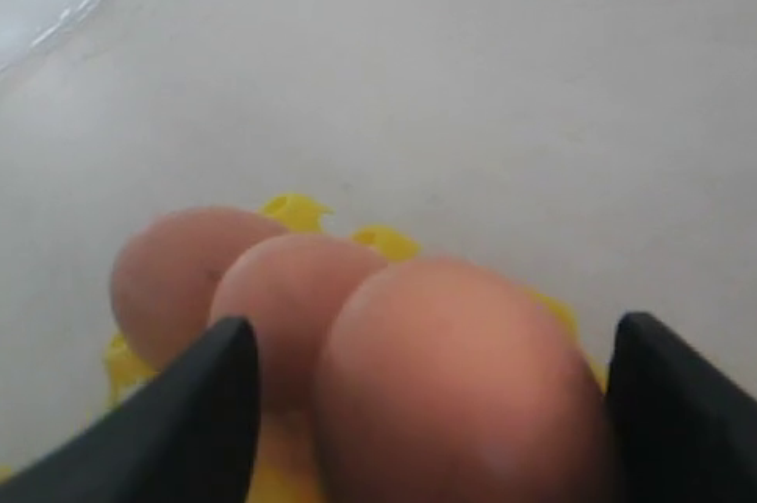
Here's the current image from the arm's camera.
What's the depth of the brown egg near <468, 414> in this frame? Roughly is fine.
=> 0.09 meters
